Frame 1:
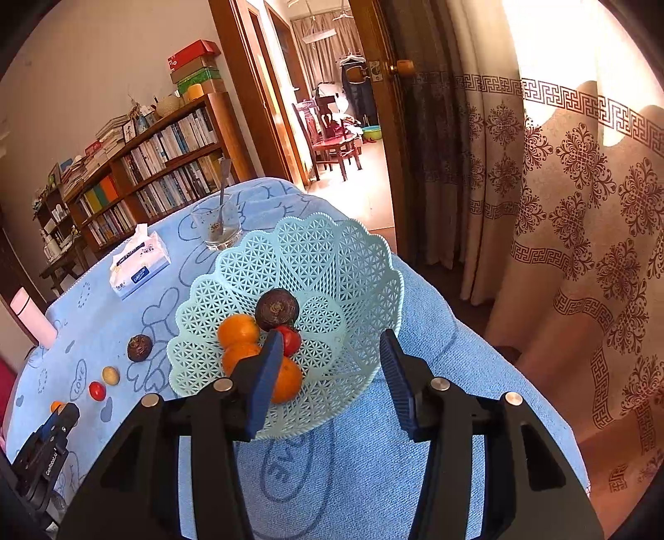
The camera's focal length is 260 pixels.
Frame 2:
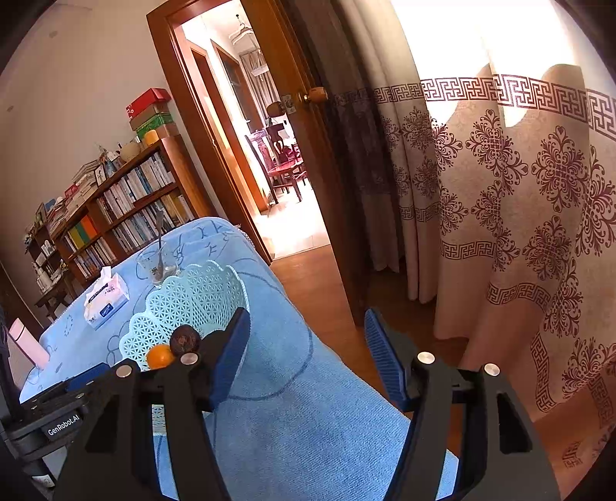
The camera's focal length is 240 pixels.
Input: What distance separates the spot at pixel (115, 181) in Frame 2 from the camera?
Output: Approx. 110.5 cm
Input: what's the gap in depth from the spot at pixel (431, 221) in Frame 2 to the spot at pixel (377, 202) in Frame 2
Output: Approx. 26.0 cm
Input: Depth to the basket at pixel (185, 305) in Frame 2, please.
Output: Approx. 28.7 cm
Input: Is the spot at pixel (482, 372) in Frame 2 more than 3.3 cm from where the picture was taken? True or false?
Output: True
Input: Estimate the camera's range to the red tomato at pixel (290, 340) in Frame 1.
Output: Approx. 19.9 cm
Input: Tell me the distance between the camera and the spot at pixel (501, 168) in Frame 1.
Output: Approx. 57.3 cm
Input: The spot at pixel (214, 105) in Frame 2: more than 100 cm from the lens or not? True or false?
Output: True
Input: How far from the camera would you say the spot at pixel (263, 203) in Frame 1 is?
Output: Approx. 45.5 cm
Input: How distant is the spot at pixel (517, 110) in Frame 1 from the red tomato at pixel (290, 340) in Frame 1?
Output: Approx. 77.7 cm
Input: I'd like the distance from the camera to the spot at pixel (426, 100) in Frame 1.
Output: Approx. 71.9 cm
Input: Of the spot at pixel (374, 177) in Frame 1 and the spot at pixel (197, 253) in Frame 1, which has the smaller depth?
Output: The spot at pixel (197, 253) in Frame 1
